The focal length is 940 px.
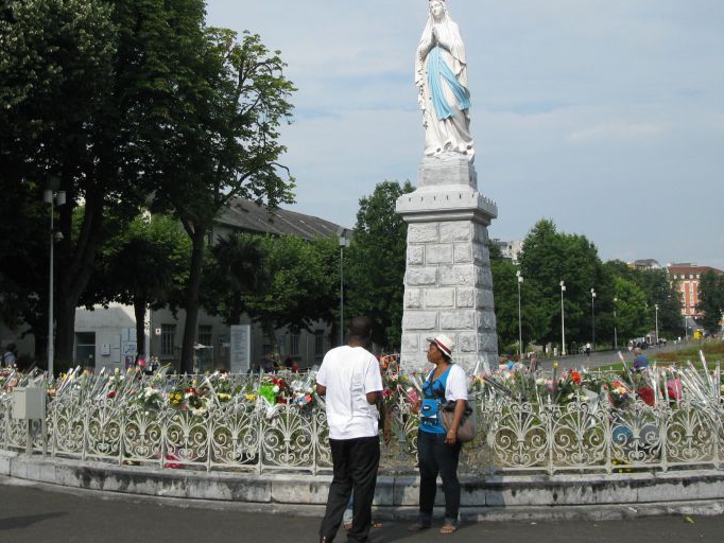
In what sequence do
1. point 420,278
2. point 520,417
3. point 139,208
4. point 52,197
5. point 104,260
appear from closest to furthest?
point 520,417
point 420,278
point 52,197
point 139,208
point 104,260

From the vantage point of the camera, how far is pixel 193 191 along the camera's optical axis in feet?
97.0

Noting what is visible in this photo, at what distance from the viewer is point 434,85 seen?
15.2 metres

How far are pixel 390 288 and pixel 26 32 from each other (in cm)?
3035

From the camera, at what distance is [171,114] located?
28438 mm

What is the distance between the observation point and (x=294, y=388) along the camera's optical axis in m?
9.80

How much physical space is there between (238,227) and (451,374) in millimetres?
51970

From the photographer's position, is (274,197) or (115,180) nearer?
(115,180)

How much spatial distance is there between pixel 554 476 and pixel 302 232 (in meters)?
63.7

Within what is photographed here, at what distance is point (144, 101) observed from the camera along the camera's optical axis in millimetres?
28306

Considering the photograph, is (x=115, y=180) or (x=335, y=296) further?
(x=335, y=296)

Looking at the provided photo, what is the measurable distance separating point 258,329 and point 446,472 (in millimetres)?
56653

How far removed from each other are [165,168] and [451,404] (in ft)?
73.9

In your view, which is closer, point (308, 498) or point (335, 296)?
point (308, 498)

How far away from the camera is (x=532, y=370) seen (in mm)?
10938

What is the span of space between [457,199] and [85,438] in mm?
6462

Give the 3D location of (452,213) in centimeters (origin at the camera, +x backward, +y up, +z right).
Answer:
(-1428, 88, 138)

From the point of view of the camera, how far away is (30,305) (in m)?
37.4

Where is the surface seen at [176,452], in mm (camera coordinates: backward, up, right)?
(-10200, -1951, -1999)

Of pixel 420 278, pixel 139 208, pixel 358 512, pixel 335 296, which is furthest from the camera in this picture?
pixel 335 296

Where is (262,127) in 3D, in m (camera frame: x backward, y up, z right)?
(-34.92, 5.37, -3.70)

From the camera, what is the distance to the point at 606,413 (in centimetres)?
925

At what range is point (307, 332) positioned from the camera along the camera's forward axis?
2611 inches
